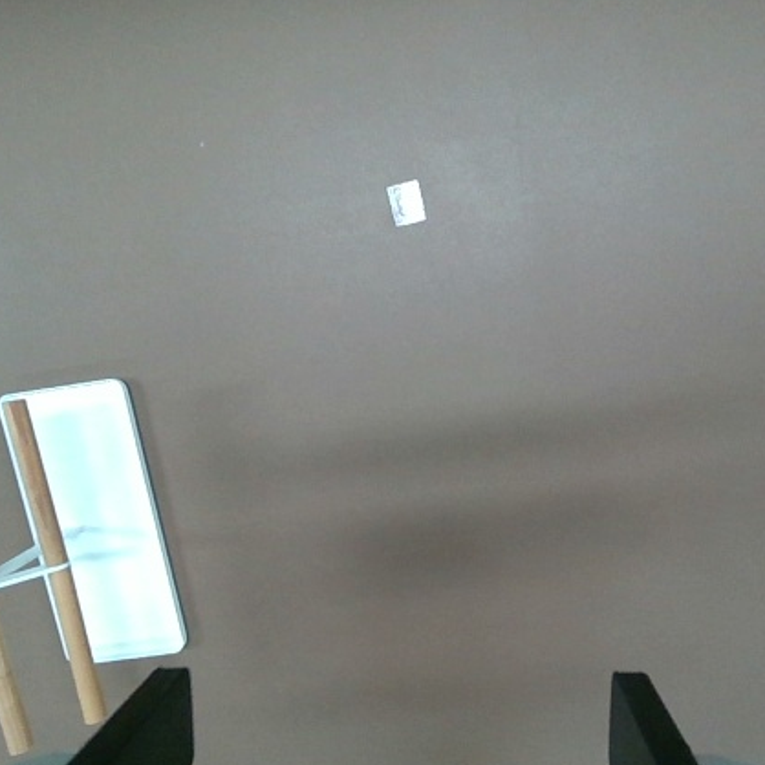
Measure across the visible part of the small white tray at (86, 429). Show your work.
Actual size ≈ 23.6 cm
Opposite edges: (60, 387), (127, 657)
Apparent size = √((127 − 60)² + (657 − 387)²) = 278 px
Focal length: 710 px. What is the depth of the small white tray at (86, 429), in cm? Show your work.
Distance from the camera = focal length × actual size ÷ apparent size = 710 × 23.6 ÷ 278 = 60.3 cm
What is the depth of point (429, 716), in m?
0.61
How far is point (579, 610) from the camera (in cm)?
59.3
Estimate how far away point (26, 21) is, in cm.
52.3
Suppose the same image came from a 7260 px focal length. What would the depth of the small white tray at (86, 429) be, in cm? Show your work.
Distance from the camera = focal length × actual size ÷ apparent size = 7260 × 23.6 ÷ 278 = 616.3 cm
